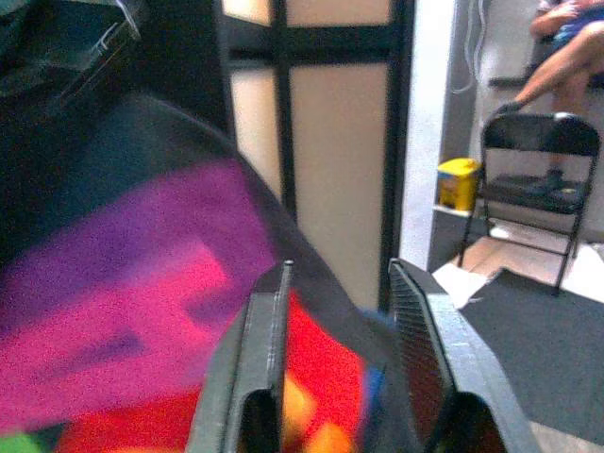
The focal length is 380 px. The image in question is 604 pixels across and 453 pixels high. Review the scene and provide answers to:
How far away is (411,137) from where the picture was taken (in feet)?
3.408

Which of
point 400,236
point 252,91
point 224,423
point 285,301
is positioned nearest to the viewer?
point 224,423

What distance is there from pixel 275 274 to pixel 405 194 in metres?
1.037

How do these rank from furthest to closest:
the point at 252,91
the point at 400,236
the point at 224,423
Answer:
the point at 400,236 > the point at 252,91 > the point at 224,423

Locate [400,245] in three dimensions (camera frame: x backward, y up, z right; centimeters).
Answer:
(-113.0, -6.8, 28.9)

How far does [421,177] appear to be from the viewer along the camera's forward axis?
1.123 metres

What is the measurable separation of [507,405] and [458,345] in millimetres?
13

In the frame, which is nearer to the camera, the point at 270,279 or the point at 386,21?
the point at 270,279

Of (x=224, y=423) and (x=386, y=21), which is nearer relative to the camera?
(x=224, y=423)

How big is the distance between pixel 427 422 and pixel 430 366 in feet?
0.037

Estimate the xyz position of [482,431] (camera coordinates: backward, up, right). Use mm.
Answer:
(-66, -36, 31)

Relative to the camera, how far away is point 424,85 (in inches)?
40.12

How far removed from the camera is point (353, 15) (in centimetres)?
88.8

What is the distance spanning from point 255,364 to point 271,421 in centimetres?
1.1

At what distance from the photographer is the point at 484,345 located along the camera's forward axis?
7.6cm

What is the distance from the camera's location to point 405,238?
1148 millimetres

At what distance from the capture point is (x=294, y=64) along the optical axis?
854mm

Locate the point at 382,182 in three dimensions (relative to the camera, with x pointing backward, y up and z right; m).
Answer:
(-1.056, 0.111, 0.221)

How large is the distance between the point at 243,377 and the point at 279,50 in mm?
869

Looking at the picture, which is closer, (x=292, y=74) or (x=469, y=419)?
(x=469, y=419)

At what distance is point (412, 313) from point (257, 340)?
0.121 feet

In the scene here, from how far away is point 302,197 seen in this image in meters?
0.932

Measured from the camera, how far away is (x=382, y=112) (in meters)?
0.992
